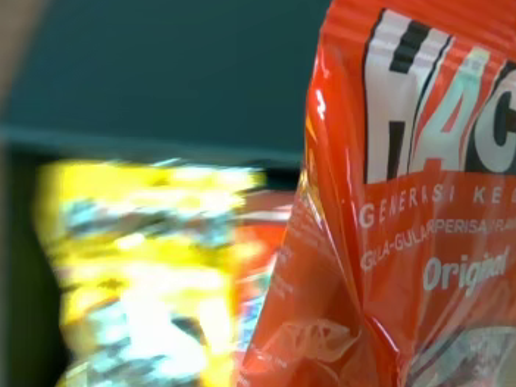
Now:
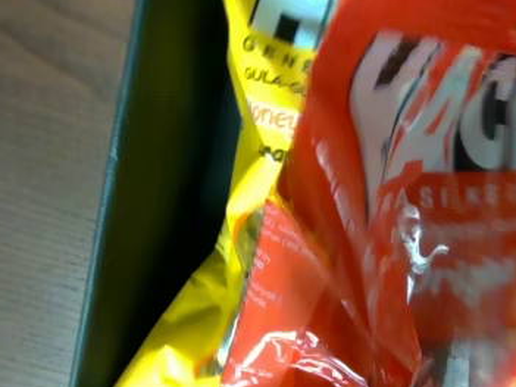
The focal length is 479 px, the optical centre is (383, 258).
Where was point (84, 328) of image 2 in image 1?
out of view
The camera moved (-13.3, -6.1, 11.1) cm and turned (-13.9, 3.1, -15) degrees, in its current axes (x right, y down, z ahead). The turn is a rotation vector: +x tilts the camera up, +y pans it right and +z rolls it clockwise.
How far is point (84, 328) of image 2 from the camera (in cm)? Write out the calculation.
Match in image 1: out of view, so can't triangulate
Estimated depth ≈ 11.5 cm
